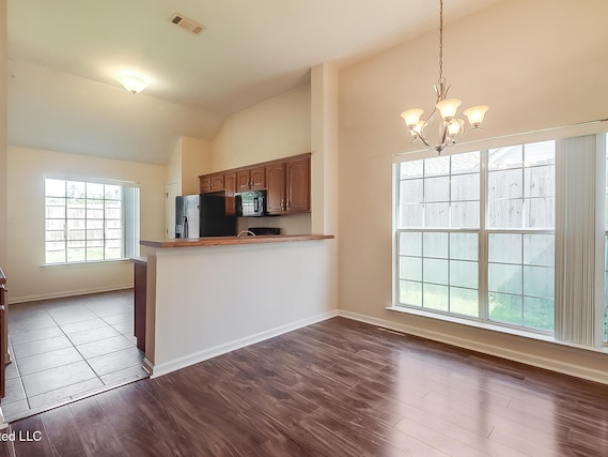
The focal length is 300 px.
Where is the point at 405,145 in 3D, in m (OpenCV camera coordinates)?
(1.18, -0.98, 3.58)

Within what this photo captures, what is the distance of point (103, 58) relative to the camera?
3662mm

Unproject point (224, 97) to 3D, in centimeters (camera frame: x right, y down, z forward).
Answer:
(-135, -221, 505)

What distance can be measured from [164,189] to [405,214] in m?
5.17

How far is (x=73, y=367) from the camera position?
8.39ft

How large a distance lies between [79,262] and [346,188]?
198 inches

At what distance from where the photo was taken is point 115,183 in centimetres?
583

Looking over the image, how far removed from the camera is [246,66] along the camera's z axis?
13.2 ft

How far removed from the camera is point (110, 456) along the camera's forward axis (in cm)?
160

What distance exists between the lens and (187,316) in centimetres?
267

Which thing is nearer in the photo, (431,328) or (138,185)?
(431,328)

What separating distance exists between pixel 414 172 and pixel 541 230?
1.36 m

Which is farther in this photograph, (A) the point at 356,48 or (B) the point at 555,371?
(A) the point at 356,48

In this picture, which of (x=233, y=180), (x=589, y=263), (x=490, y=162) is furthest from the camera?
(x=233, y=180)

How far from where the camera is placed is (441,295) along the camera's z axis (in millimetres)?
3491

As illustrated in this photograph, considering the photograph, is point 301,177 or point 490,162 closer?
point 490,162

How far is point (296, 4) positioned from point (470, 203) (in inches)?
105

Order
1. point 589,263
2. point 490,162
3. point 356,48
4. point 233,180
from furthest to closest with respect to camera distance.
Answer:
point 233,180
point 356,48
point 490,162
point 589,263

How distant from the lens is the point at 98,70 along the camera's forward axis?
397 cm

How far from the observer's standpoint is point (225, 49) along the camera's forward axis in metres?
3.57

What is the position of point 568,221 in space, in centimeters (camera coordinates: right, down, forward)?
(225, -6, 269)

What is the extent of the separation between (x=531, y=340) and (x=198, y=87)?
17.1 feet

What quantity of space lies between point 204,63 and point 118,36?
996 mm
